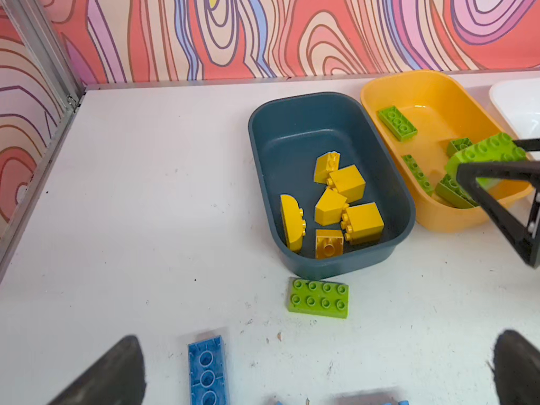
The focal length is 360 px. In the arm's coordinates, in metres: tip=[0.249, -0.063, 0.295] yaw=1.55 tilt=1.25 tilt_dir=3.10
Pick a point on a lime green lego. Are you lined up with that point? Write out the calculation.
Lime green lego: pixel (320, 298)
Spot straight below the gripper: below the image
Gap right in the image ≈ 0.025 m
Gap up in the image ≈ 0.138 m
Image right, in the arm's axes = (cos(yaw), sin(yaw)) = (cos(1.55), sin(1.55)) = (0.021, 1.000)
Image up, in the arm's axes = (-sin(yaw), cos(yaw)) = (-1.000, 0.021)
Move = gap right × image right + gap up × image up = 0.025 × (0.021, 1.000) + 0.138 × (-1.000, 0.021) = (-0.137, 0.028) m
Target = tip + move = (0.249, -0.063) + (-0.137, 0.028) = (0.112, -0.035) m
Length of the move = √((-0.137)² + 0.028²) = 0.140 m
Lined up (within 0.02 m)? 0.140 ≥ 0.02, so no
